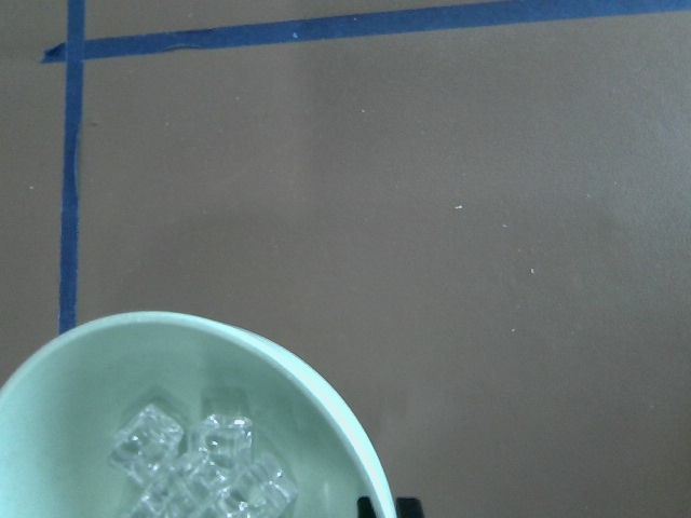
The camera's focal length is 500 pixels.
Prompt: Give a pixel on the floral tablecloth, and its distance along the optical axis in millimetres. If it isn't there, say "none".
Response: none

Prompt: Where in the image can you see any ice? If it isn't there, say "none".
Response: (200, 460)

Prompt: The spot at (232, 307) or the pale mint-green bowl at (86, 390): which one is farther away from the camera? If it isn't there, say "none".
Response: the spot at (232, 307)

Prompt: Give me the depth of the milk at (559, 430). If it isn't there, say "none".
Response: none

